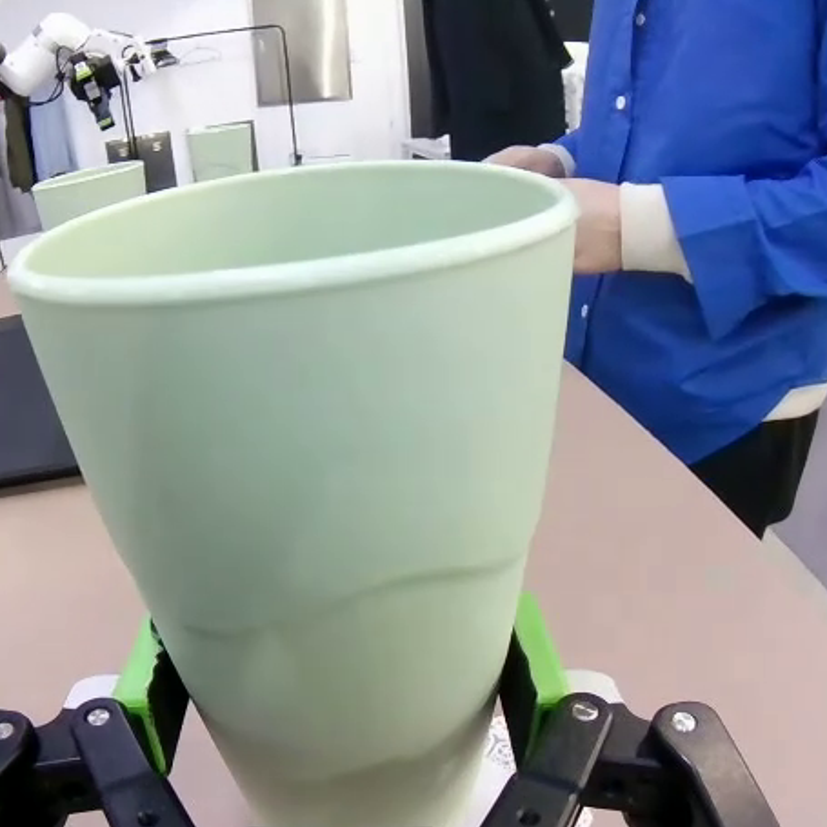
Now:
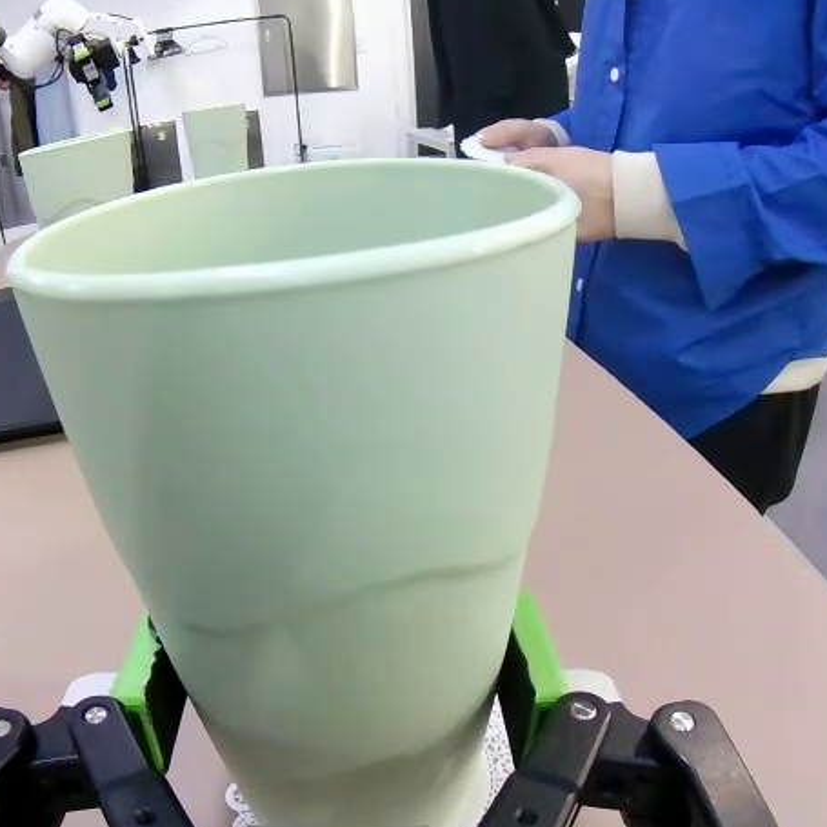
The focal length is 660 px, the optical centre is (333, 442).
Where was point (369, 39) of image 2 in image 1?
[364, 48]
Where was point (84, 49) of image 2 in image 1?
[86, 68]
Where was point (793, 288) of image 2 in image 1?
[795, 319]
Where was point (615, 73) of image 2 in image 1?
[621, 101]
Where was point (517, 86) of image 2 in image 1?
[513, 99]
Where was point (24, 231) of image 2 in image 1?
[22, 241]
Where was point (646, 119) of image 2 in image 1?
[652, 149]
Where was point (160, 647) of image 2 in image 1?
on the gripper
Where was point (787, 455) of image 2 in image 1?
[788, 477]
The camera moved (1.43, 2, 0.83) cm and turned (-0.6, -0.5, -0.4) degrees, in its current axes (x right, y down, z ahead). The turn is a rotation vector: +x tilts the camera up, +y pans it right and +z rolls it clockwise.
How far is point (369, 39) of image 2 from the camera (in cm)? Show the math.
Same point in image 1: (364, 48)
Lens distortion: too large to triangulate
Depth ~ 366.2 cm
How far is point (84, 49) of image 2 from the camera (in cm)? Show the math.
Same point in image 1: (86, 68)
Lens distortion: too large to triangulate
Depth ~ 92.3 cm
